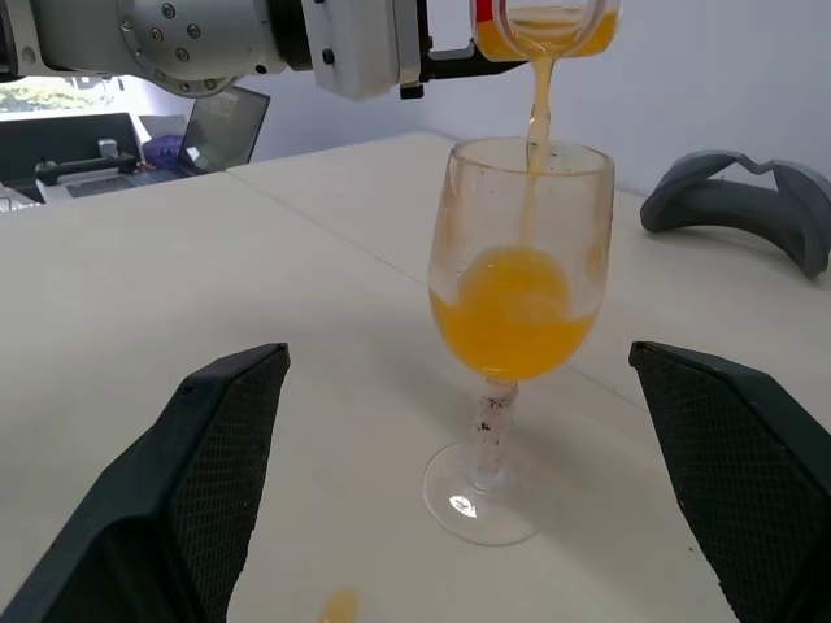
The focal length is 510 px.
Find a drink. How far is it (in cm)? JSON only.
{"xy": [509, 325], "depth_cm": 18.0}
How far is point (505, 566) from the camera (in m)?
0.242
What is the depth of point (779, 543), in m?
0.063
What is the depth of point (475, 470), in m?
0.289
